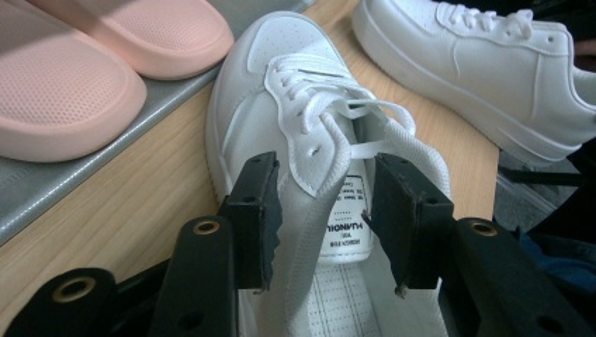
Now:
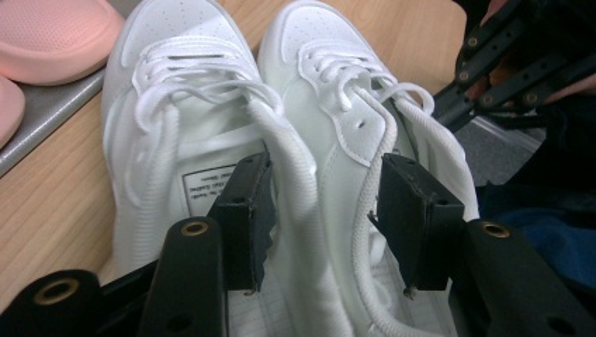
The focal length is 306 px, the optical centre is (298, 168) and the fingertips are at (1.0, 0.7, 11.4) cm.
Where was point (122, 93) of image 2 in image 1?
[251, 95]
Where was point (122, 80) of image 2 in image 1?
[250, 84]
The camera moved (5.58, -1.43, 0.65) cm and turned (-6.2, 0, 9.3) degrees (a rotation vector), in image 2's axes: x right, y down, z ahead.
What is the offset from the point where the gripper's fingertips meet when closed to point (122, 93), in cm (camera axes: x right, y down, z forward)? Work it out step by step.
In image 1: (251, 95)
Lens distortion: small
With the camera's turn undone = (251, 95) rotated by (6.2, 0, -9.3) degrees = (235, 68)
Shift in x = 235 - 122 = 113 px
Pixels from centre = 235 - 298 = -63 px
Depth = (focal length * move right - pixels from centre * move ahead) / shift = (306 * 5.58 - (-63) * 0.65) / 113 = (1707.48 - (-40.95)) / 113 = 1748.43 / 113 = 15.5 cm
Right of the camera = (x - centre x) * depth / focal length = (122 - 298) * 15.5 / 306 = -8.9 cm
Down from the camera = (y - centre y) * depth / focal length = (93 - 168) * 15.5 / 306 = -3.8 cm
Offset = (right, down, depth) - fingertips = (-8.9, -3.8, 15.5) - (1.0, 0.7, 11.4) = (-9.9, -4.5, 4.1) cm
If I closed now, would that point be between the fingertips? no
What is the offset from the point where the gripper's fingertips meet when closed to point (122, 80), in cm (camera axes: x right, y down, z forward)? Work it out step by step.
In image 1: (250, 84)
Lens distortion: small
With the camera's turn undone = (250, 84) rotated by (6.2, 0, -9.3) degrees = (232, 57)
Shift in x = 232 - 122 = 110 px
Pixels from centre = 232 - 298 = -66 px
Depth = (focal length * move right - pixels from centre * move ahead) / shift = (306 * 5.58 - (-66) * 0.65) / 110 = (1707.48 - (-42.9)) / 110 = 1750.38 / 110 = 15.9 cm
Right of the camera = (x - centre x) * depth / focal length = (122 - 298) * 15.9 / 306 = -9.1 cm
Down from the camera = (y - centre y) * depth / focal length = (80 - 168) * 15.9 / 306 = -4.6 cm
Offset = (right, down, depth) - fingertips = (-9.1, -4.6, 15.9) - (1.0, 0.7, 11.4) = (-10.1, -5.3, 4.5) cm
If I closed now, would that point be between the fingertips? no
